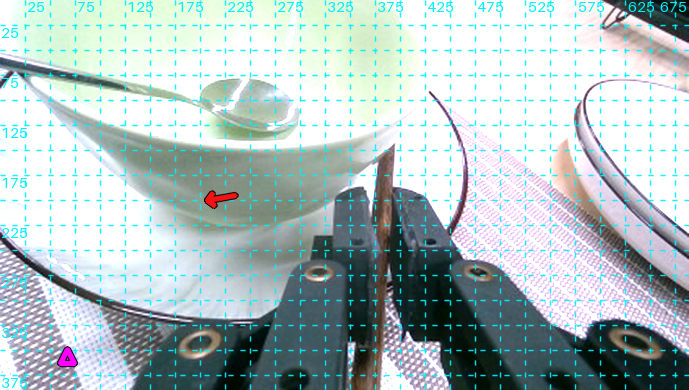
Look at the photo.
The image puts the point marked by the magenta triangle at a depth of 105 millimeters.
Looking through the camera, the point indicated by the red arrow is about 94 millimeters away.
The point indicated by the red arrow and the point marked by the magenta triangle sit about 67 millimeters from each other.
